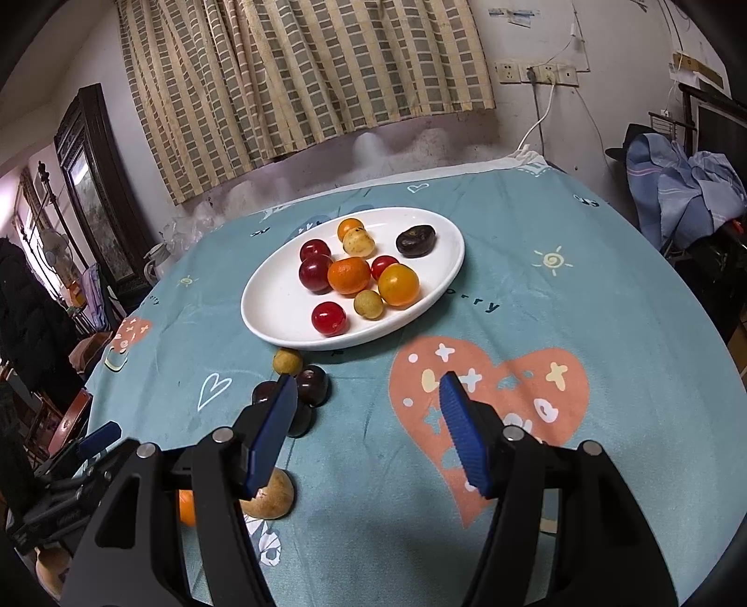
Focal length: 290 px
How much is the width of the dark fruit near [416, 241]? No need to be exact. Write numbers in words.
five centimetres
camera to the yellow-green fruit near [289, 361] distance pls
No need to be exact. Write numbers in words.
twenty-four centimetres
